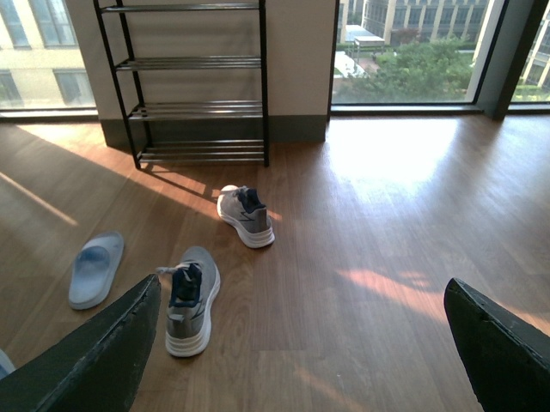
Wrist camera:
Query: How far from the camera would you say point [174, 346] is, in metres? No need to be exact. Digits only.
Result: 0.62
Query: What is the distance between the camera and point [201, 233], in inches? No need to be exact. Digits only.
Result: 37
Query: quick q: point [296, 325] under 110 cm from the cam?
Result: yes
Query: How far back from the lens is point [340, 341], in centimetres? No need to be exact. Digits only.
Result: 67
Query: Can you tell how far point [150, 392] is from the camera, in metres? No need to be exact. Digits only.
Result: 0.59
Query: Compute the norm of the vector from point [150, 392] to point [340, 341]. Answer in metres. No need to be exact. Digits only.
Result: 0.36
